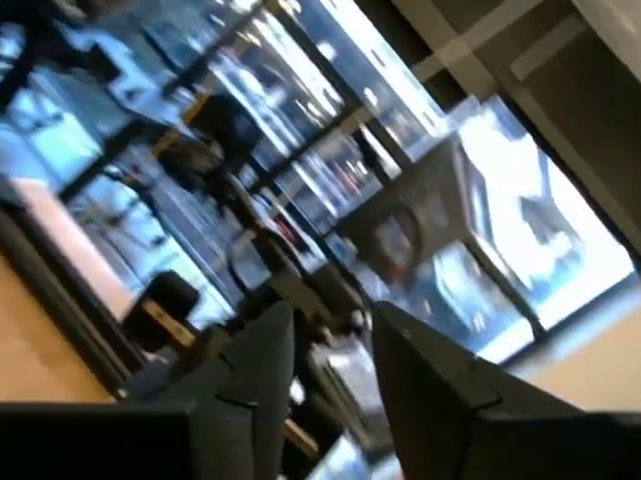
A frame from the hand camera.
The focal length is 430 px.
Query: What's the distance to the surface at column 166, row 176 from the camera position?
Result: 2.92 m.
Query: Is the surface at column 609, row 236 nearer than 4 m to the camera or not? Write 1 for yes and 0 for no.
Result: 1
Query: Depth reading at the surface at column 450, row 292?
Result: 3.24 m.
Query: Looking at this photo, would you say the surface at column 426, row 244 is nearer to the camera than the surface at column 333, row 375? Write 1 for yes and 0 for no.
Result: 0
Query: how far the surface at column 426, row 244 from the surface at column 214, row 199
Result: 1.91 m.
Query: Say the depth of the surface at column 238, row 170.
Result: 3.00 m.
